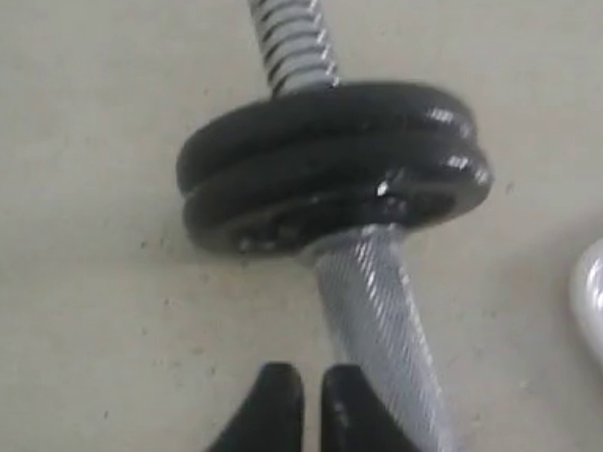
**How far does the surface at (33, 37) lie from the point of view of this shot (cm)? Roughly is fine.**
27

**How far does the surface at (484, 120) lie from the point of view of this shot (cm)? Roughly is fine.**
30

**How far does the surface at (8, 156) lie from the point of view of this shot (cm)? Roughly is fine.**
25

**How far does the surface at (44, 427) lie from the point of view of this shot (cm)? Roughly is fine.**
21

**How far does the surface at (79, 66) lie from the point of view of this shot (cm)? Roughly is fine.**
27

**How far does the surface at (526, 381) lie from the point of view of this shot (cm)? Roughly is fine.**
25

